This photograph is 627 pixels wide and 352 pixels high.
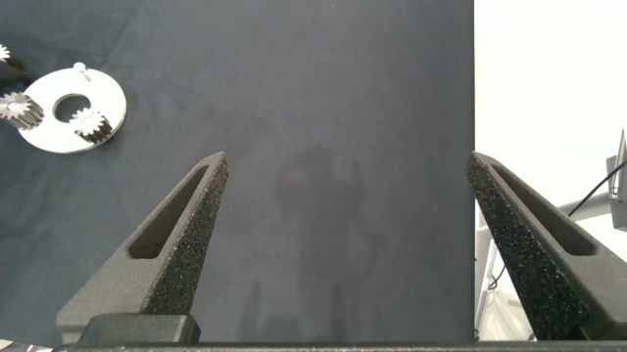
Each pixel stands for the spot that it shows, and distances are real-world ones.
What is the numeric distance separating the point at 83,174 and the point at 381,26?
0.55 metres

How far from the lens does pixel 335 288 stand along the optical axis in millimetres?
426

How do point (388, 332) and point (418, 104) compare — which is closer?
point (388, 332)

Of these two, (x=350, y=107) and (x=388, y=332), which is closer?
(x=388, y=332)

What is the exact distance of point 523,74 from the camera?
2.616ft

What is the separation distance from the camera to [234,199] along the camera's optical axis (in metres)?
0.45

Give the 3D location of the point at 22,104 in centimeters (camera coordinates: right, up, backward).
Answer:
(-39.2, 9.6, -41.9)

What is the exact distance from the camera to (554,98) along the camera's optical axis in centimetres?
77.8

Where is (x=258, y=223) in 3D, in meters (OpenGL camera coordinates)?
(-0.083, -0.065, -0.443)

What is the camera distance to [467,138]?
53.7cm

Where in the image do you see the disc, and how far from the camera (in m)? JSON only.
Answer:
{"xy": [59, 143], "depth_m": 0.435}

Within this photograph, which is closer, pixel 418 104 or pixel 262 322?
pixel 262 322

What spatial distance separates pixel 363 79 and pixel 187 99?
0.963 ft

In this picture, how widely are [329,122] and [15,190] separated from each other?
1.448 ft

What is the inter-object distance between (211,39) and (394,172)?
15.00 inches

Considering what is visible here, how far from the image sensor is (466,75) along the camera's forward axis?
585mm

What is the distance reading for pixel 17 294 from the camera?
1.231 feet

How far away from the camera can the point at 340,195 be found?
47.3 cm
